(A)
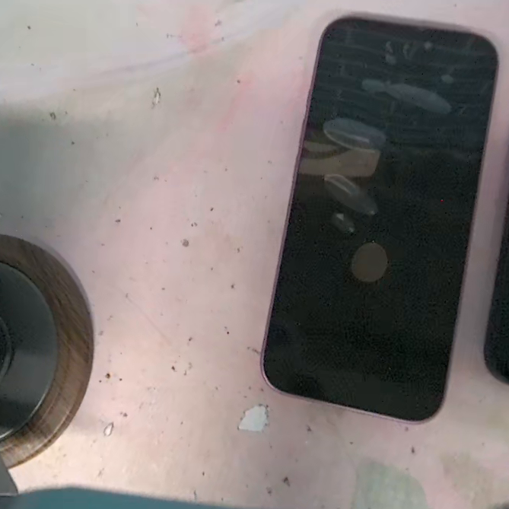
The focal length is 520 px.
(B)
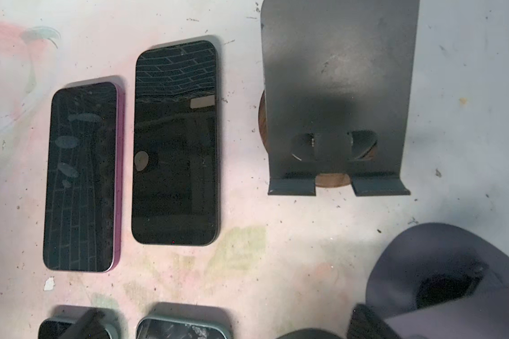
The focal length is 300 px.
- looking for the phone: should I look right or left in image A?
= right
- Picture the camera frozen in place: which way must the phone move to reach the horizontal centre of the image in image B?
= right
